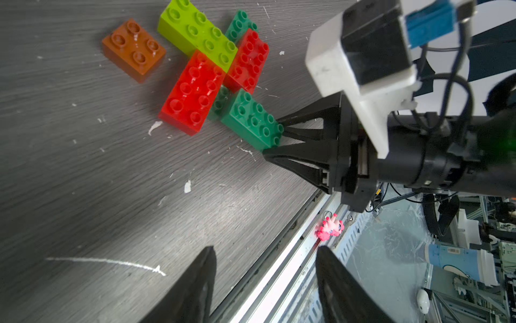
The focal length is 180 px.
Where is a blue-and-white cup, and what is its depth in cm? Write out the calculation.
Location: (458, 259)
Endpoints: (458, 274), (468, 249)
Apparent size = √((468 − 458)² + (274 − 249)²) = 27 px
Actual size ≈ 7.9 cm
Distance = focal length × actual size ÷ apparent size = 180 × 7.9 ÷ 27 = 52.7 cm
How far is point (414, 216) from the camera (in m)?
0.599
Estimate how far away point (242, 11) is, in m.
0.209
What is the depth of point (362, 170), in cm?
13.5
